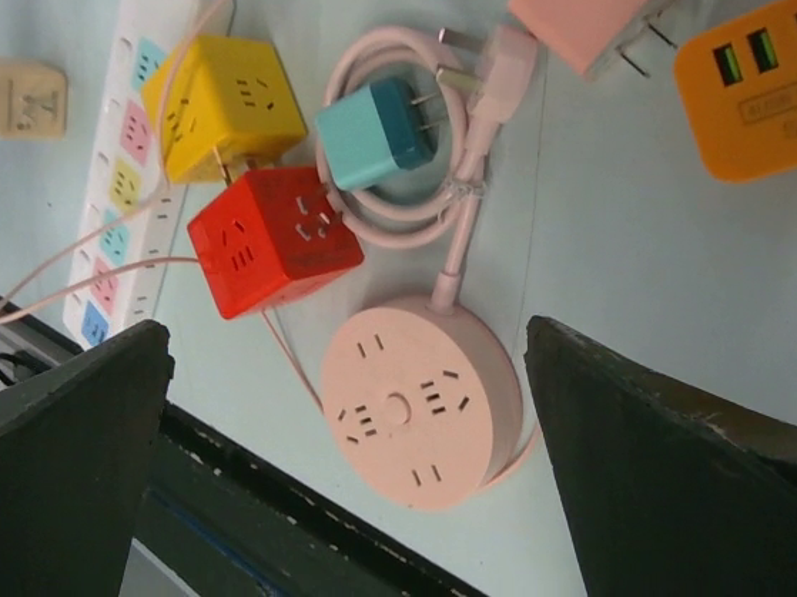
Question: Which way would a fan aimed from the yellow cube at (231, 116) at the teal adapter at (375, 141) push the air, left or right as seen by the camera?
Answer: right

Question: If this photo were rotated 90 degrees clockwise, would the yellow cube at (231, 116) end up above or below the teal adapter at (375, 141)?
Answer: above

